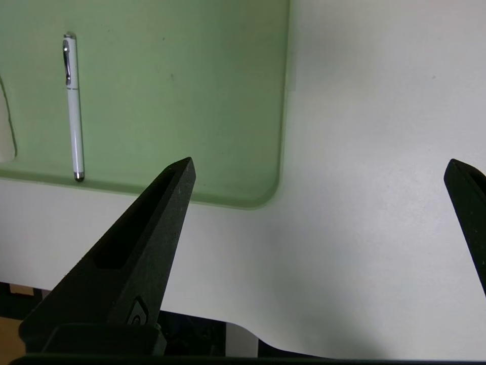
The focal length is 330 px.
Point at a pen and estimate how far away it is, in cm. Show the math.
Pixel: (73, 112)
Opposite edges: (68, 33), (78, 181)
Size in the image = √((78 - 68)² + (181 - 33)²) = 148 px
Actual size ≈ 14.0 cm
Distance from the camera = focal length · actual size / size in the image = 330 · 14.0 / 148 = 31.2 cm
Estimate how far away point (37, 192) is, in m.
0.345
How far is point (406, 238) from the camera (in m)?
0.306
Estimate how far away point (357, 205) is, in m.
0.306
